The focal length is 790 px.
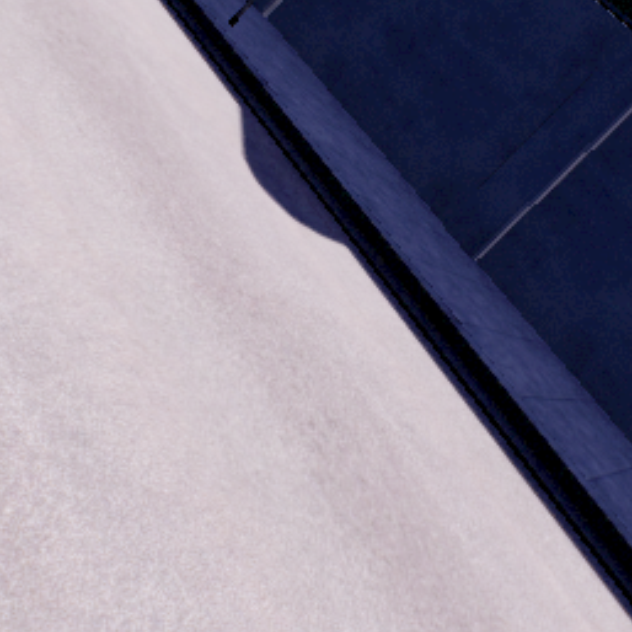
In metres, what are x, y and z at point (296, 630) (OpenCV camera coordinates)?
(-0.08, 1.59, 4.24)

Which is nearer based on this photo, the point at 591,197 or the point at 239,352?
the point at 239,352

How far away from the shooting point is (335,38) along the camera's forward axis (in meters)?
16.8

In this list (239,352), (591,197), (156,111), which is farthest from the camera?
(591,197)

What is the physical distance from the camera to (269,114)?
11857 millimetres

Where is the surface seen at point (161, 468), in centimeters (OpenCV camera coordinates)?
(-80, 79, 438)

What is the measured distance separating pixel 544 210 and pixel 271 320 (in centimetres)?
871

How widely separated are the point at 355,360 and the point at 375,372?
10.6 inches

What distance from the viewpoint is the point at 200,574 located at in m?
4.04

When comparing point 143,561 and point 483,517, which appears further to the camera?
point 483,517

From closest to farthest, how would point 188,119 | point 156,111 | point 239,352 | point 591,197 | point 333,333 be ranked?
point 239,352, point 333,333, point 156,111, point 188,119, point 591,197

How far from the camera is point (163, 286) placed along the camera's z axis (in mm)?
5818

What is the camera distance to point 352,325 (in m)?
8.08

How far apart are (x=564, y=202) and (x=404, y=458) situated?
859 cm

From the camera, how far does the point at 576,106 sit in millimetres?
13535

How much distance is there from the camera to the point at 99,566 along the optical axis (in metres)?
3.63

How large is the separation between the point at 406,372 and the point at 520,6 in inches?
379

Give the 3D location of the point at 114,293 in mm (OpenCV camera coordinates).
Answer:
(-1293, -171, 5272)

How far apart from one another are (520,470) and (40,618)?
6290 millimetres

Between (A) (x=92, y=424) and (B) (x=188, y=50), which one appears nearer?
(A) (x=92, y=424)

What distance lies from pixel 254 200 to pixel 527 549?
14.8ft

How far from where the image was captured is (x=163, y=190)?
7.07 metres

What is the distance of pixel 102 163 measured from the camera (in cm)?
655
